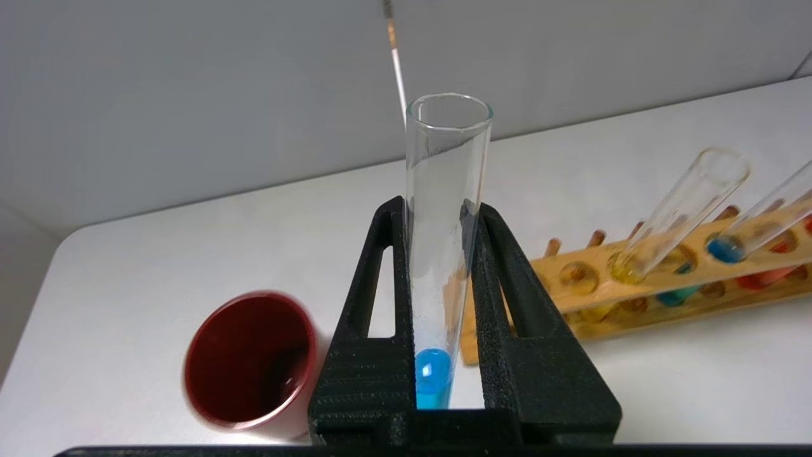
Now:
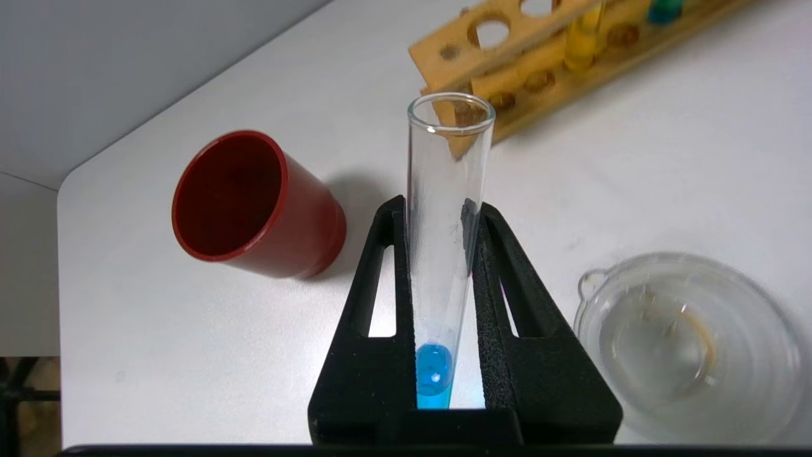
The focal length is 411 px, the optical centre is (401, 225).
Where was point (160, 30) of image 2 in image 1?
[228, 146]
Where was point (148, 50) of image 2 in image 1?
[209, 157]
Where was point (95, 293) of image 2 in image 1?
[52, 371]
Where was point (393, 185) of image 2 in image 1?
hidden
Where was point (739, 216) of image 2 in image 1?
out of view
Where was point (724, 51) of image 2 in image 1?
[715, 345]
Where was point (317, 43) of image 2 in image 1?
[362, 197]
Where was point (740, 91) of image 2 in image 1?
[725, 389]
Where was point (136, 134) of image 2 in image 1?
[161, 215]
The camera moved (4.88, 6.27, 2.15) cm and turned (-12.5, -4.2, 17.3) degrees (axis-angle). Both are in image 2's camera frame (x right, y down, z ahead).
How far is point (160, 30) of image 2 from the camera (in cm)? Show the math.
Match in image 1: (228, 146)
Lens distortion: small
Without the rotation = (228, 146) rotated by (12.5, 4.2, -17.3) degrees = (225, 107)
Disparity in y = 107 - 30 = 77 px
Pixels from centre = 107 - 225 = -118 px
Depth = (focal length · move down - pixels from centre · move ahead) / disparity = (411 · 6.27 - (-118) · 2.15) / 77 = (2576.97 - (-253.7)) / 77 = 2830.67 / 77 = 36.8 cm
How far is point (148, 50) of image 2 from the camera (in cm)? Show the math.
Match in image 1: (209, 157)
Lens distortion: small
Without the rotation = (209, 157) rotated by (12.5, 4.2, -17.3) degrees = (212, 124)
Disparity in y = 124 - 50 = 74 px
Pixels from centre = 124 - 225 = -101 px
Depth = (focal length · move down - pixels from centre · move ahead) / disparity = (411 · 6.27 - (-101) · 2.15) / 74 = (2576.97 - (-217.15)) / 74 = 2794.12 / 74 = 37.8 cm
